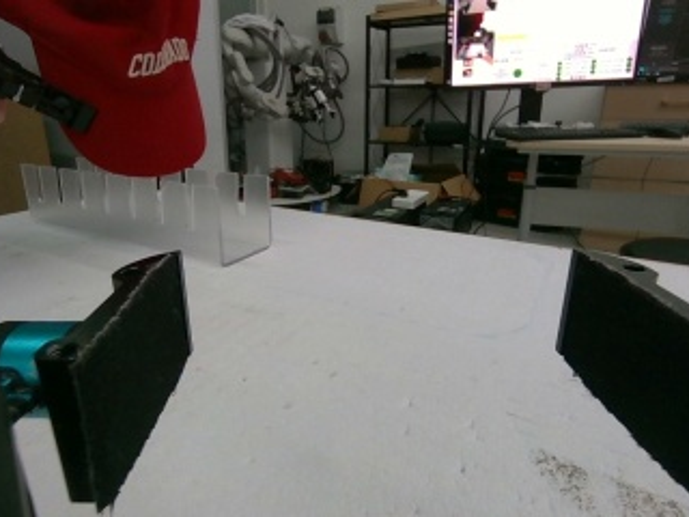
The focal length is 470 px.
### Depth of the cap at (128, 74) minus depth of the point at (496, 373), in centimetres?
It's 11.2 centimeters deeper.

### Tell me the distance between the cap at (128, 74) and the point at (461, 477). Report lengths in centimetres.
Estimated: 35.9 centimeters.

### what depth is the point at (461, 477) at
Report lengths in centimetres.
Its depth is about 17.8 centimeters.

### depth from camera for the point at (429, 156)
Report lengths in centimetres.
Close to 333.2 centimeters.

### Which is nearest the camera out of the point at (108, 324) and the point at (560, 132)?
That's the point at (108, 324).

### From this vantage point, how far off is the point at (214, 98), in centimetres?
It's about 239.7 centimeters away.

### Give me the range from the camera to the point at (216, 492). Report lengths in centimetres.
16.9 centimeters or so.

